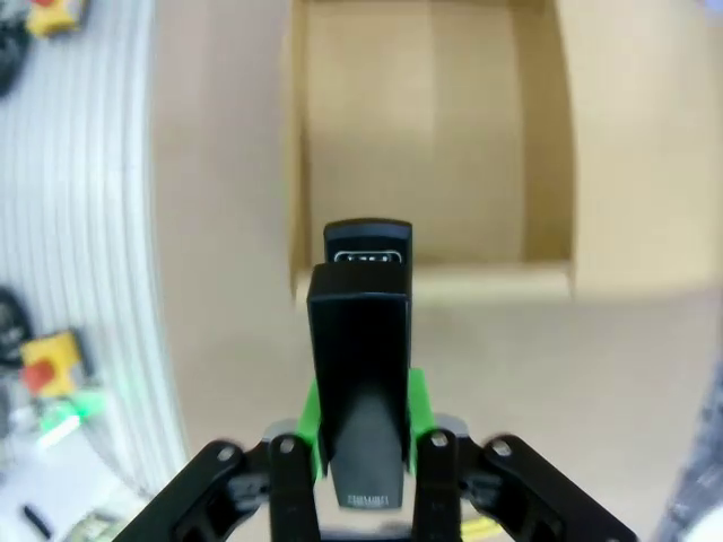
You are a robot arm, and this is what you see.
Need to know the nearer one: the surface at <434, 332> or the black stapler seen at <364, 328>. The black stapler seen at <364, 328>.
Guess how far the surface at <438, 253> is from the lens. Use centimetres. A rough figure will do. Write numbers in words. Thirty-three centimetres.
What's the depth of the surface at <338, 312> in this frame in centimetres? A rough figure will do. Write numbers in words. Twelve centimetres.
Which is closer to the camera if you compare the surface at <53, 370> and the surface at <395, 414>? The surface at <395, 414>.
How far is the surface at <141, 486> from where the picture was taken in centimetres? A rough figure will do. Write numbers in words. Fifty-one centimetres.
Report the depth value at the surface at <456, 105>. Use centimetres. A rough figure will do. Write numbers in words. Thirty-one centimetres.
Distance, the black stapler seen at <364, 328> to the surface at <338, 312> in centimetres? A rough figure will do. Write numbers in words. One centimetre.
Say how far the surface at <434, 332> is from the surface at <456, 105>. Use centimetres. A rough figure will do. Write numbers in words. Nineteen centimetres.
